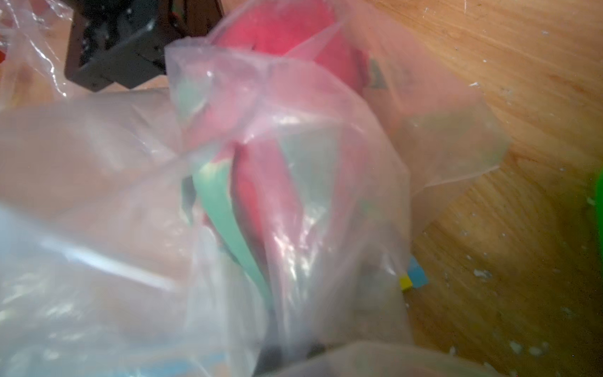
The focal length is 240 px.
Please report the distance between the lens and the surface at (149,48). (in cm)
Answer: 9.9cm.
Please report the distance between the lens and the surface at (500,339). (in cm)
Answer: 12.9cm.
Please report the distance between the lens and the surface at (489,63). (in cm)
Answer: 18.3cm.
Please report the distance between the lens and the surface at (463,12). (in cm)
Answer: 20.2cm.
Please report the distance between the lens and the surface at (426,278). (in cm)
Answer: 14.2cm.
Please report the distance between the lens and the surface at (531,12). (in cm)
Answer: 19.3cm.
